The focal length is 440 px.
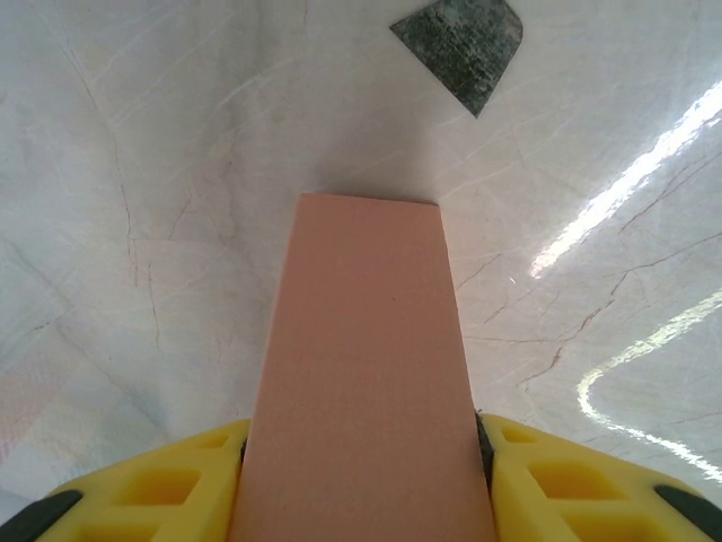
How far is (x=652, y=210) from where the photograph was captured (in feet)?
0.371

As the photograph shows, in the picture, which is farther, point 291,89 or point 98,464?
point 98,464

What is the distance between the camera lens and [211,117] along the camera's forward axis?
0.405 feet

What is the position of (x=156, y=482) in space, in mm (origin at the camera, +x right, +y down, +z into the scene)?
(-32, 34, 70)

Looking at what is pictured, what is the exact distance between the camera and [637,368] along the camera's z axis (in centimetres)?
15.5

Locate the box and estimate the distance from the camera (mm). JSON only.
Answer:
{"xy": [363, 383], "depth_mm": 83}

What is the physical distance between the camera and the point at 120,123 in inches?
5.19

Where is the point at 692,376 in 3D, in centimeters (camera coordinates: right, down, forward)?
(11.6, 3.6, 15.1)

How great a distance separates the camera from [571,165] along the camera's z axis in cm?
11.0

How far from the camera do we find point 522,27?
9.2 centimetres

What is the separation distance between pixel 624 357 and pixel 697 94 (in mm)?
92

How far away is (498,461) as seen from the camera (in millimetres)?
69

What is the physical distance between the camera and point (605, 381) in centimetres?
16.3

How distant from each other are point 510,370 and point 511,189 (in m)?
0.083

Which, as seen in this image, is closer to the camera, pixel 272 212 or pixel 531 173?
pixel 531 173

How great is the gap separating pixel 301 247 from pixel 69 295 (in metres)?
0.157

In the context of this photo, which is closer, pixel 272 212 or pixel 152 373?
pixel 272 212

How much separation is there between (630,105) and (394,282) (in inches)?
2.58
